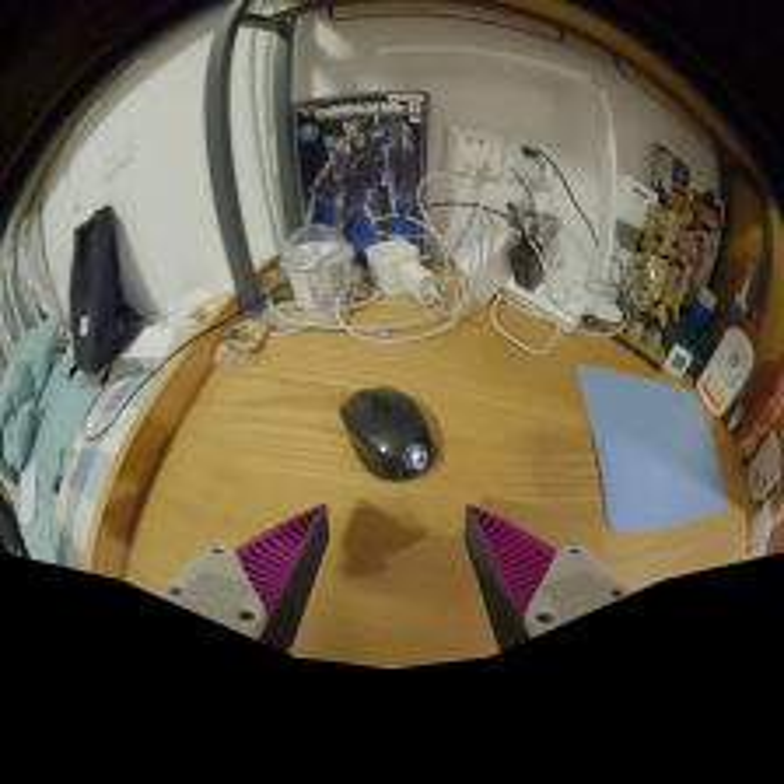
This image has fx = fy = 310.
What depth does the camera see the mouse at (386, 432) at? Tell me briefly. 23.7 cm.
From this photo, how wide is the mouse at (386, 432)? Tell me briefly. 5.9 cm or so.
